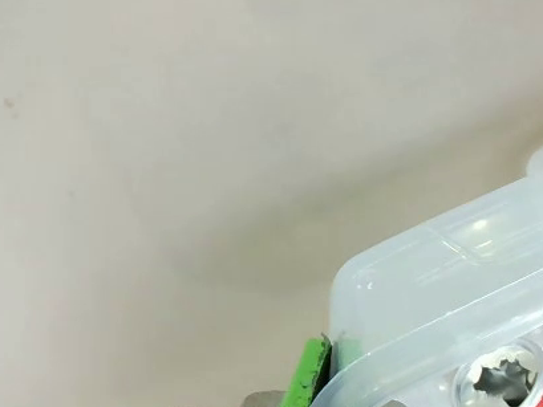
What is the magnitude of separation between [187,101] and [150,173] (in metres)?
0.06

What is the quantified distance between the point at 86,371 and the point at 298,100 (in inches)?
11.38

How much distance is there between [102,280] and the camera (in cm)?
36.9

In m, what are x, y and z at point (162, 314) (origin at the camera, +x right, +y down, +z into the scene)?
(-0.089, 0.088, 0.374)

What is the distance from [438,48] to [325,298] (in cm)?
21.4

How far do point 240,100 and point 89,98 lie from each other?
0.12 m

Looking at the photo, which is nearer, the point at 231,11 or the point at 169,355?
the point at 231,11

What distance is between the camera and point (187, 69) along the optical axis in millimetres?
339

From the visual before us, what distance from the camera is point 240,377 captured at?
38.5 centimetres

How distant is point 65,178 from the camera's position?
13.89 inches

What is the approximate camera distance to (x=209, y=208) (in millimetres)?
358

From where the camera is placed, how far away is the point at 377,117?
1.135ft

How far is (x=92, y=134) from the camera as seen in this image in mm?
347

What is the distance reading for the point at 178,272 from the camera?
368 mm

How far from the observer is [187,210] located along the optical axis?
359mm

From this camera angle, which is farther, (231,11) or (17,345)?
(17,345)

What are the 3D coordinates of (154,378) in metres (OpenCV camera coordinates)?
(-0.102, 0.148, 0.386)

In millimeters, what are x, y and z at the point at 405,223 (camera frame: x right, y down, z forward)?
(104, 14, 363)

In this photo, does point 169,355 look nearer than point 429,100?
No

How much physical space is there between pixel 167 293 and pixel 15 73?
0.22 m

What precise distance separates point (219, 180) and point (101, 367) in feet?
0.64
